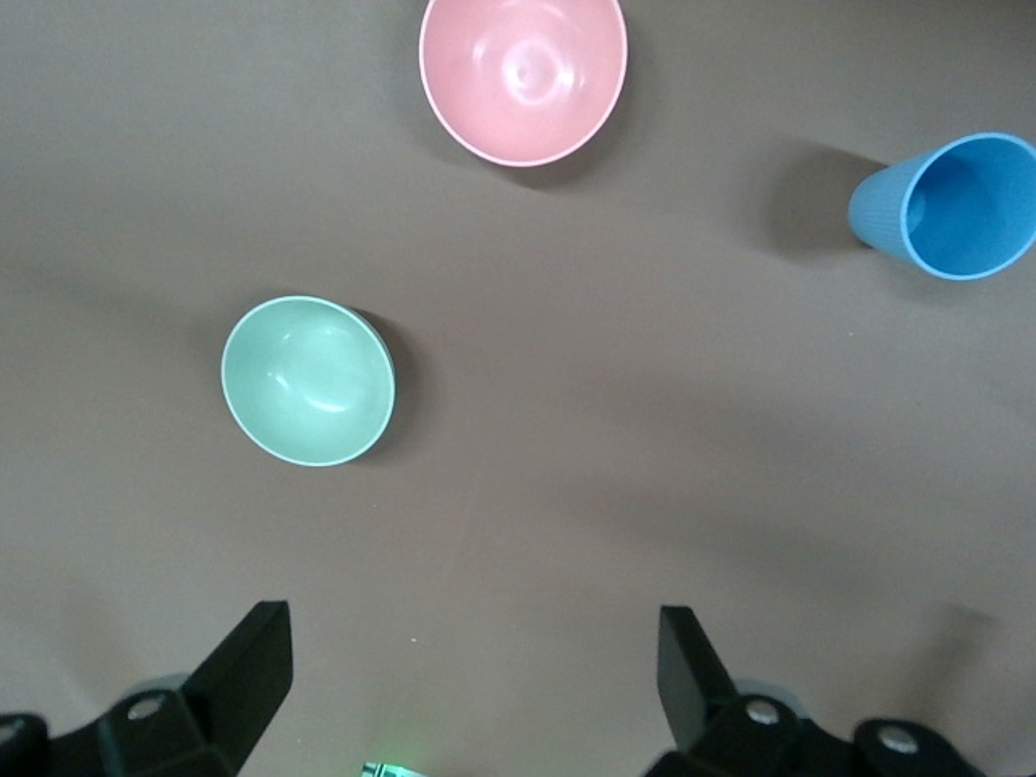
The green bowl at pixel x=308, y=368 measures 13.2 centimeters across.
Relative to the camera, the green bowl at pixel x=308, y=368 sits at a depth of 52.4 centimeters.
